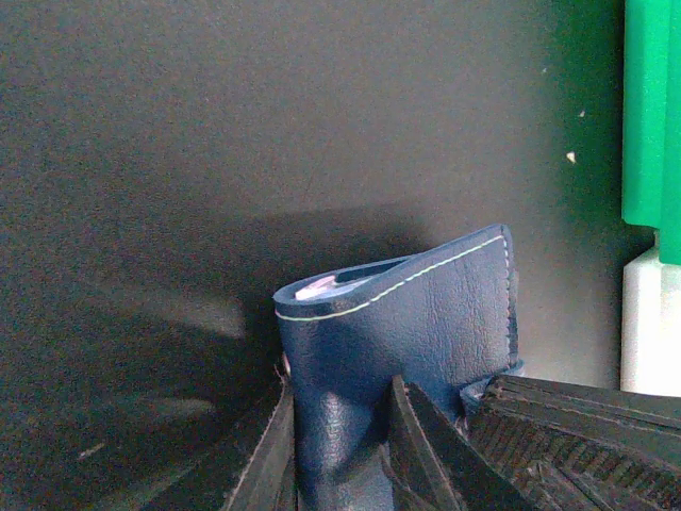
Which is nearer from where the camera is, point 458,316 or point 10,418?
point 10,418

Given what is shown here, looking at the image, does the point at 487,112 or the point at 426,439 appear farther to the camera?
the point at 487,112

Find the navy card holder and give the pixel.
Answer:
(426,309)

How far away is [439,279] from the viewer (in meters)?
0.094

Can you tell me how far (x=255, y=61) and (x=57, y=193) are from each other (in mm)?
44

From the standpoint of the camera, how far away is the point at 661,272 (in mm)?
171

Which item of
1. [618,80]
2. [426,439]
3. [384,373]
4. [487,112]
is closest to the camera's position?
[426,439]

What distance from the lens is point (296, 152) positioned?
3.60 inches

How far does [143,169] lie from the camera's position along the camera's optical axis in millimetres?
74

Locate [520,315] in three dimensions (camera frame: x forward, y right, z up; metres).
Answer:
(0.153, 0.066, -0.021)

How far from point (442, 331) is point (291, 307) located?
4.0cm

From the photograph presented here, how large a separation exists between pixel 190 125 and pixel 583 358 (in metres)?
0.190

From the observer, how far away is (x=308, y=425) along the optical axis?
0.080 meters

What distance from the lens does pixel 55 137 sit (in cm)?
6.6

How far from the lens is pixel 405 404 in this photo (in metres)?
0.078

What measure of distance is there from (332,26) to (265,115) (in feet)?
0.089

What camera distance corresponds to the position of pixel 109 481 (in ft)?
0.252

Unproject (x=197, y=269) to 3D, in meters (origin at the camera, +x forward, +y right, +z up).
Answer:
(0.082, -0.028, -0.002)
